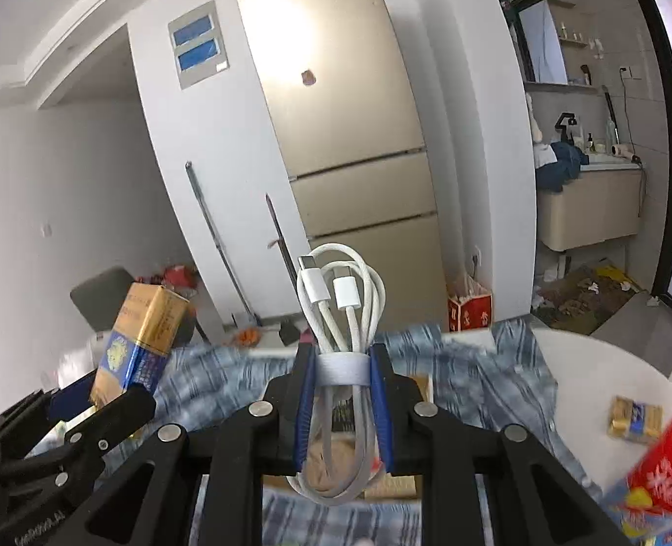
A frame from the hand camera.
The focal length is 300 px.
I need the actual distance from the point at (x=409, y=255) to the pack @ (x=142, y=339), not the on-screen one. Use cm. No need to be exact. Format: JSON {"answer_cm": 113}
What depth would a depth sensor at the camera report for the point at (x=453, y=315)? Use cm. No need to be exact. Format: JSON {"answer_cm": 136}
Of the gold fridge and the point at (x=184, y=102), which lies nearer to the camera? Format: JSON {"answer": "gold fridge"}
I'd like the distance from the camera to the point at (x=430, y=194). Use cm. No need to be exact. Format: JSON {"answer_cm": 106}
